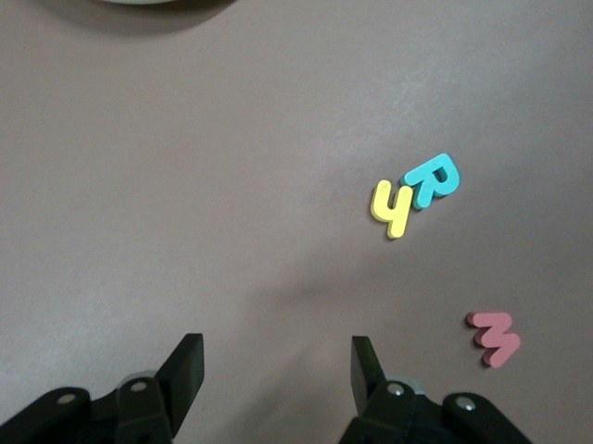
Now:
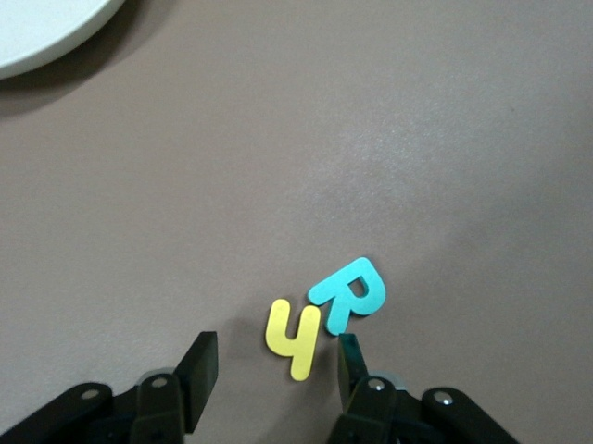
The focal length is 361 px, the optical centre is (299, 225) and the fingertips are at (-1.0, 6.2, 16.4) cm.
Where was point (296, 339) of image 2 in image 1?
[395, 208]
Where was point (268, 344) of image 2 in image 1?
[374, 211]
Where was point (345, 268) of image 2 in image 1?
[430, 161]
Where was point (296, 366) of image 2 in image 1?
[394, 228]
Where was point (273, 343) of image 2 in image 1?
[378, 210]
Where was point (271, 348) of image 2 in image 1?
[376, 213]
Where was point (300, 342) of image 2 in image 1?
[398, 211]
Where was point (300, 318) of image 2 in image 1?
[398, 194]
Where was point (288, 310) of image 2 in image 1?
[389, 188]
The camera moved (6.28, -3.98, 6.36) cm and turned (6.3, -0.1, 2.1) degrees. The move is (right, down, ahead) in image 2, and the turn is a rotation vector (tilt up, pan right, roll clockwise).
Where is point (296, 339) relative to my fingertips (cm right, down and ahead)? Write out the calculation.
Match in image 1: (395, 208)
Lens distortion: small
Without the rotation = (395, 208) rotated by (-6.3, 0.1, -2.1) degrees = (396, 244)
Shift in x = 396 - 296 = 100 px
Pixels from centre = 396 - 299 = 97 px
Depth = (focal length * move right - pixels from centre * move ahead) / shift = (361 * 6.28 - 97 * 6.36) / 100 = (2267.08 - 616.92) / 100 = 1650.16 / 100 = 16.5 cm
Right of the camera = (x - centre x) * depth / focal length = (296 - 299) * 16.5 / 361 = -0.1 cm
Down from the camera = (y - centre y) * depth / focal length = (339 - 225) * 16.5 / 361 = 5.2 cm
Offset = (right, down, depth) - fingertips = (-0.1, 5.2, 16.5) - (-1.0, 6.2, 16.4) = (0.9, -1.0, 0.1) cm
Between the fingers? yes
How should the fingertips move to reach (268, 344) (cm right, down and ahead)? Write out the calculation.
Match in image 1: (374, 211)
Lens distortion: small
Without the rotation = (374, 211) rotated by (-6.3, 0.1, -2.1) degrees = (375, 248)
Shift in x = 375 - 268 = 107 px
Pixels from centre = 375 - 299 = 76 px
Depth = (focal length * move right - pixels from centre * move ahead) / shift = (361 * 6.28 - 76 * 6.36) / 107 = (2267.08 - 483.36) / 107 = 1783.72 / 107 = 16.7 cm
Right of the camera = (x - centre x) * depth / focal length = (268 - 299) * 16.7 / 361 = -1.4 cm
Down from the camera = (y - centre y) * depth / focal length = (344 - 225) * 16.7 / 361 = 5.5 cm
Offset = (right, down, depth) - fingertips = (-1.4, 5.5, 16.7) - (-1.0, 6.2, 16.4) = (-0.4, -0.7, 0.3) cm
Between the fingers? yes
